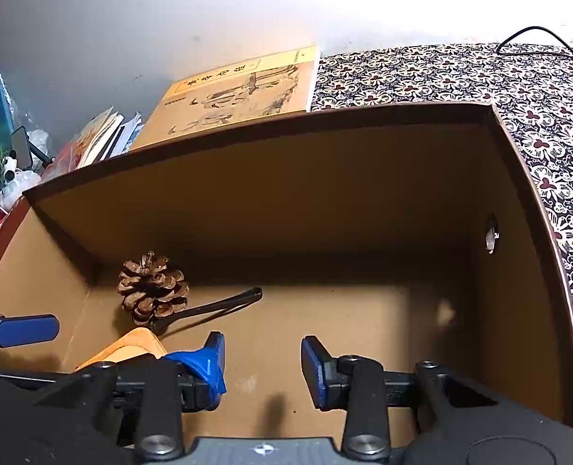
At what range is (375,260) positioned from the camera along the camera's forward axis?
8.87 inches

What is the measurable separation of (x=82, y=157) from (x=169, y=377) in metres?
0.49

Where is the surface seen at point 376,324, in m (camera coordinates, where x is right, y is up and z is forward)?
(0.053, -0.053, 0.199)

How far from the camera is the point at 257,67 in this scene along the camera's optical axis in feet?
1.52

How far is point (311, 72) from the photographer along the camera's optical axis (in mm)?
408

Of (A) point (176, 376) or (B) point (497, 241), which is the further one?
(B) point (497, 241)

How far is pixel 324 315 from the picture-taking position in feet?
0.69

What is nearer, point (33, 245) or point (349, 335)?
point (349, 335)

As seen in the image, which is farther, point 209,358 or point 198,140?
point 198,140

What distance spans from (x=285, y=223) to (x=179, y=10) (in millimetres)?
419

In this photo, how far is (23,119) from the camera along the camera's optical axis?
566 millimetres

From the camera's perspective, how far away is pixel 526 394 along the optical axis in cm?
9.4

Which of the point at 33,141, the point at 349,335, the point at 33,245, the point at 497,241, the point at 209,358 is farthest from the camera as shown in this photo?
the point at 33,141

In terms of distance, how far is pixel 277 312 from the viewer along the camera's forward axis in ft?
0.73

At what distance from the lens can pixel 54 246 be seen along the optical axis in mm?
248

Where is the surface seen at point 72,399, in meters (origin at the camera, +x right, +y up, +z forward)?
(-0.051, -0.040, 0.067)

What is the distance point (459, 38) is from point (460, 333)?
0.42 m

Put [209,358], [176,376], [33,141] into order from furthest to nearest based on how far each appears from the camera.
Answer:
[33,141]
[209,358]
[176,376]

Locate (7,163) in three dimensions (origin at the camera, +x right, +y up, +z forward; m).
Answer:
(-0.479, 0.130, 0.468)

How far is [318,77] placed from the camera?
42.4cm

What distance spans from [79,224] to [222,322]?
0.14 m

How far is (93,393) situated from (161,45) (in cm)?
55.6

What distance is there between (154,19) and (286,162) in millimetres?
440
